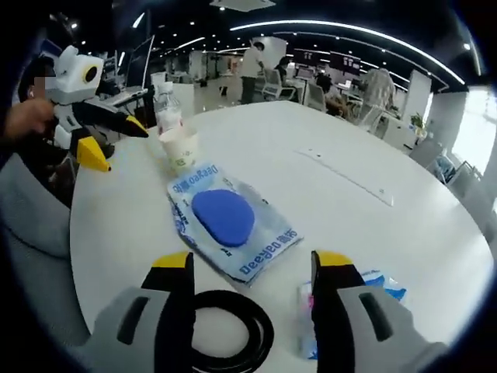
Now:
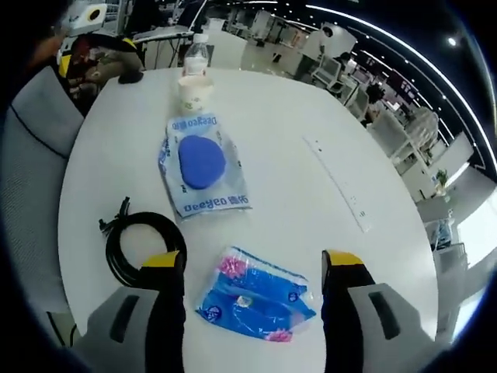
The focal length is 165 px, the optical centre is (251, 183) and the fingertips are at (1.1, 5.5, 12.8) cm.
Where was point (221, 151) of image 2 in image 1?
[239, 196]
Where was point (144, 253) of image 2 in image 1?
[223, 341]
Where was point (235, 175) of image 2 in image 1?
[268, 214]
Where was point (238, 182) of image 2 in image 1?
[275, 219]
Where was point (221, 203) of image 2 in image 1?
[276, 247]
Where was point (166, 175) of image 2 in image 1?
[197, 245]
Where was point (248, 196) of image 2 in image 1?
[293, 228]
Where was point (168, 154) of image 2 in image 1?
[185, 221]
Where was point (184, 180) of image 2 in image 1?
[220, 243]
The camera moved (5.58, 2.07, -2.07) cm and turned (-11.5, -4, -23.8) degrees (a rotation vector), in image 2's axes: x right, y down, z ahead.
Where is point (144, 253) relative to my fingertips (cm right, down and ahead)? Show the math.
Same point in image 1: (223, 341)
Lens distortion: significant, but it mostly cancels in the depth
With the camera's turn undone = (223, 341) rotated by (11.5, 4, 23.8) degrees = (192, 268)
Parallax in x = 192 - 144 = 48 px
Pixels from centre = 192 - 251 = -59 px
Depth = (focal length × move right - pixels from centre × move ahead) / parallax = (165 × 5.58 - (-59) × (-2.07)) / 48 = (920.7 - 122.13) / 48 = 798.57 / 48 = 16.6 cm
Right of the camera ≈ -13.9 cm
Down from the camera ≈ 9.1 cm
Offset = (right, down, depth) - fingertips = (-13.9, 9.1, 16.6) - (1.1, 5.5, 12.8) = (-15.0, 3.6, 3.8) cm
Would closing now pinch that exact spot? no
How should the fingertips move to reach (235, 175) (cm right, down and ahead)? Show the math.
Same point in image 1: (268, 214)
Lens distortion: small
With the camera's turn undone = (268, 214) rotated by (11.5, 4, 23.8) degrees = (272, 188)
Parallax in x = 272 - 235 = 37 px
Pixels from centre = 272 - 251 = 21 px
Depth = (focal length × move right - pixels from centre × move ahead) / parallax = (165 × 5.58 - 21 × (-2.07)) / 37 = (920.7 - (-43.47)) / 37 = 964.17 / 37 = 26.1 cm
Right of the camera = (x - centre x) × depth / focal length = (235 - 251) × 26.1 / 165 = -2.5 cm
Down from the camera = (y - centre y) × depth / focal length = (175 - 183) × 26.1 / 165 = -1.3 cm
Offset = (right, down, depth) - fingertips = (-2.5, -1.3, 26.1) - (1.1, 5.5, 12.8) = (-3.6, -6.8, 13.3) cm
Would closing now pinch that exact spot? no
